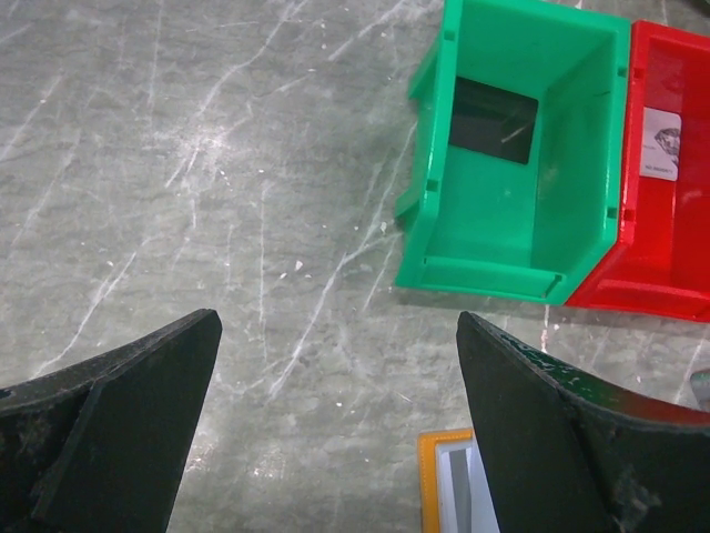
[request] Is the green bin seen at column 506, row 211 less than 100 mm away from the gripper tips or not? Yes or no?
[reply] no
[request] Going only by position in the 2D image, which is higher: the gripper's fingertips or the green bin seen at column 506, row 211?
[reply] the green bin seen at column 506, row 211
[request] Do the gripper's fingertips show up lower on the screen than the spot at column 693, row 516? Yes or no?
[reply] no
